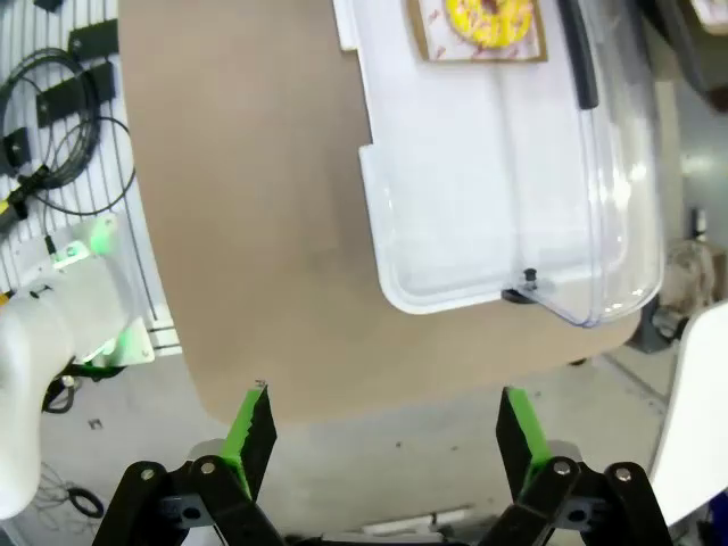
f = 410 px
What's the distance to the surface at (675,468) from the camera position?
Depth: 0.625 meters.
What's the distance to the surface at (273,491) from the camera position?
Depth: 1.524 meters.
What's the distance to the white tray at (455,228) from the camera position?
Depth: 0.432 meters.
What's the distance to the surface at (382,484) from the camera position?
Depth: 1.554 meters.
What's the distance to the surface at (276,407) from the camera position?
Depth: 0.479 meters.
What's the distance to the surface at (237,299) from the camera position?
Depth: 0.437 meters.
